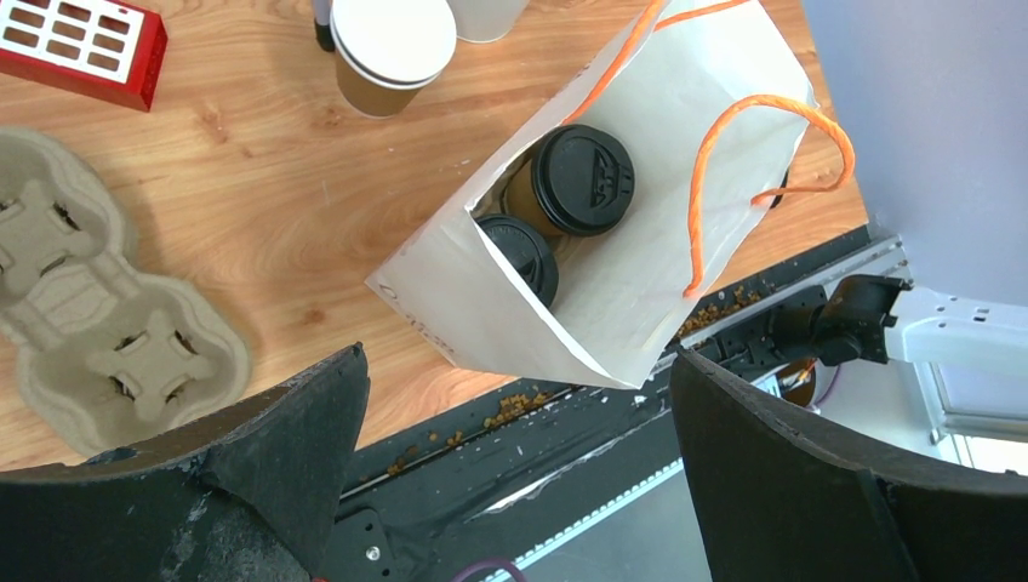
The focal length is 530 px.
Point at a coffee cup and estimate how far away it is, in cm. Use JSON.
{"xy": [523, 245], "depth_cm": 38.3}
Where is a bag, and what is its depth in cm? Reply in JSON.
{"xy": [697, 63], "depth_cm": 33.0}
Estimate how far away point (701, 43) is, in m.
0.318
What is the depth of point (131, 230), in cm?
32.8
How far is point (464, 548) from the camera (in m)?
0.458
